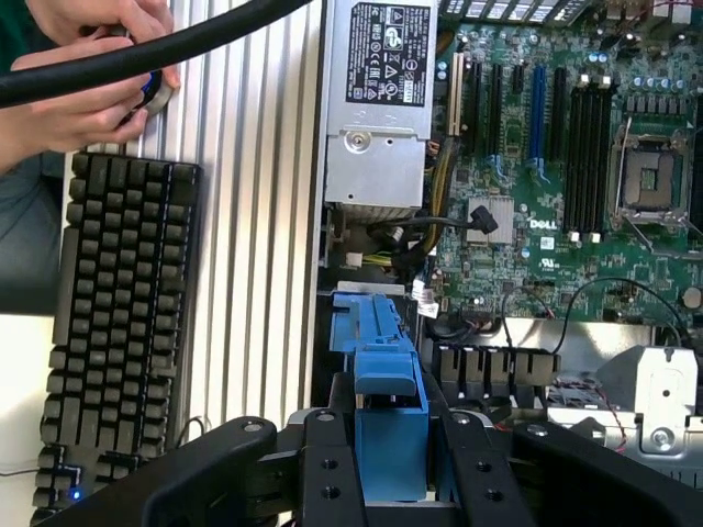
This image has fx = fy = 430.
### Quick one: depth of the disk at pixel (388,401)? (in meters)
~0.120 meters

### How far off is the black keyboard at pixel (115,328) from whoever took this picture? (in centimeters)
~41.8 centimeters

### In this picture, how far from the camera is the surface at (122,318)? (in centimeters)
~41.7 centimeters

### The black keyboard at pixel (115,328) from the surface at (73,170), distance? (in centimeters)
~16.0 centimeters

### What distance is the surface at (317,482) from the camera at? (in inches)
~3.2 inches

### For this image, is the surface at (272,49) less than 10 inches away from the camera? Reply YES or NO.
NO

